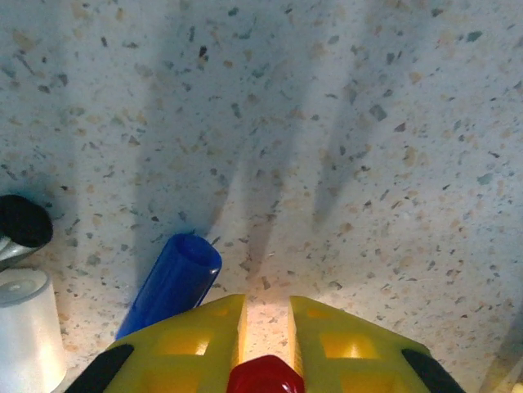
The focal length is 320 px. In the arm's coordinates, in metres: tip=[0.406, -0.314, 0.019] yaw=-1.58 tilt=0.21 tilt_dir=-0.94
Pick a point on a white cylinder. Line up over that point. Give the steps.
White cylinder: pixel (26, 332)
Where the gripper would land: (263, 304)
Error right in the image ≈ -0.060 m
Error up in the image ≈ 0.007 m (as if seen from straight overhead; perspective puts the point's pixel below the landing spot)
Image right, in the arm's axes = (cos(yaw), sin(yaw)) = (cos(-1.58), sin(-1.58)) = (-0.009, -1.000)
Image up, in the arm's axes = (-sin(yaw), cos(yaw)) = (1.000, -0.009)
Move = error right · image right + error up · image up = -0.060 · (-0.009, -1.000) + 0.007 · (1.000, -0.009) = (0.008, 0.060) m
Goal = tip + move = (0.406, -0.314) + (0.008, 0.060) = (0.414, -0.254) m
Length of the move = √(0.008² + 0.060²) = 0.061 m
Lined up before the move (within 0.02 m)? 0.061 ≥ 0.02, so no
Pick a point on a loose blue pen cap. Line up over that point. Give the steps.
Loose blue pen cap: pixel (172, 282)
Where the gripper would land: (263, 304)
Error right in the image ≈ -0.024 m
Error up in the image ≈ 0.018 m
Image right, in the arm's axes = (cos(yaw), sin(yaw)) = (cos(-1.58), sin(-1.58)) = (-0.009, -1.000)
Image up, in the arm's axes = (-sin(yaw), cos(yaw)) = (1.000, -0.009)
Move = error right · image right + error up · image up = -0.024 · (-0.009, -1.000) + 0.018 · (1.000, -0.009) = (0.018, 0.024) m
Goal = tip + move = (0.406, -0.314) + (0.018, 0.024) = (0.424, -0.290) m
Length of the move = √(0.018² + 0.024²) = 0.030 m
Lined up before the move (within 0.02 m)? 0.030 ≥ 0.02, so no
